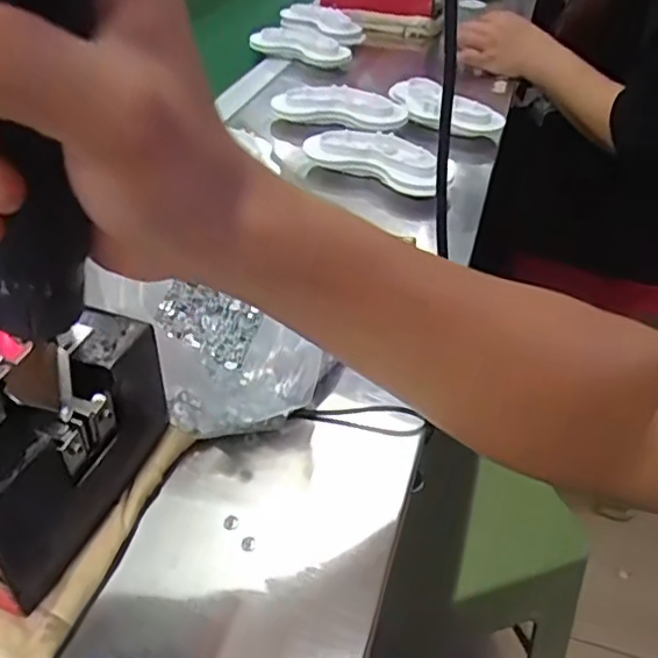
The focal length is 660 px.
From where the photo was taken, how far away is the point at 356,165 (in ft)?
2.09

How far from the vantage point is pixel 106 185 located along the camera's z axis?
0.17 meters

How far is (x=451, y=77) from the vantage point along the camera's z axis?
1.115 feet

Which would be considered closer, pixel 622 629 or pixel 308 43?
pixel 308 43

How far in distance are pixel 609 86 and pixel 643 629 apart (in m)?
0.86

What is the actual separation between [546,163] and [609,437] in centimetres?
99.4

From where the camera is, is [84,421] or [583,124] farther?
[583,124]

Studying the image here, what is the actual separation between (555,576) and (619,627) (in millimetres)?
581

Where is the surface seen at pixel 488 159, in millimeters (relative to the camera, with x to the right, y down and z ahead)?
(179, -190, 736)

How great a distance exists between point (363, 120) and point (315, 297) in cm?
52.8

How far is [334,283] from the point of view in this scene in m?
0.24

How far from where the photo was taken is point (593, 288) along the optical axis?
1.01m

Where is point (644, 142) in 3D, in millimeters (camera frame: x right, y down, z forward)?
(421, -249, 875)

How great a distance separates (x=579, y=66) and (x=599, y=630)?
889 millimetres

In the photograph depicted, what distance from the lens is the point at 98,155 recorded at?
6.43 inches

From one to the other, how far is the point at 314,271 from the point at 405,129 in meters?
0.55

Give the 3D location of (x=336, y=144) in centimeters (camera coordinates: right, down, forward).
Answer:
(0.7, -18.3, 65.1)

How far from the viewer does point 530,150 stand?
1.15 m

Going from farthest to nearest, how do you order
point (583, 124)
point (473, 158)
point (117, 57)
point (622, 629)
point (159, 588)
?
point (622, 629), point (583, 124), point (473, 158), point (159, 588), point (117, 57)

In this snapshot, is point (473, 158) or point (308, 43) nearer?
point (473, 158)

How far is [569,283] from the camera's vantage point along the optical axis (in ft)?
3.29

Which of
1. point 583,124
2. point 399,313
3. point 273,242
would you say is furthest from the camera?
point 583,124

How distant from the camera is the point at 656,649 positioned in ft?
3.45
